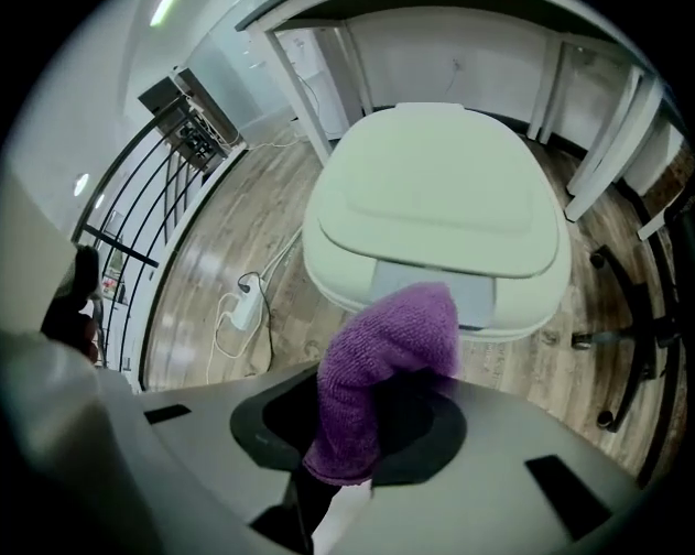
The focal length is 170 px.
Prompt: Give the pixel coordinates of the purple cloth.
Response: column 391, row 361

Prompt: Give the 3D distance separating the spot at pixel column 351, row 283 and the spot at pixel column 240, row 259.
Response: 88.2 cm

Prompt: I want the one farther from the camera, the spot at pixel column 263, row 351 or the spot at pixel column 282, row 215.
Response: The spot at pixel column 282, row 215

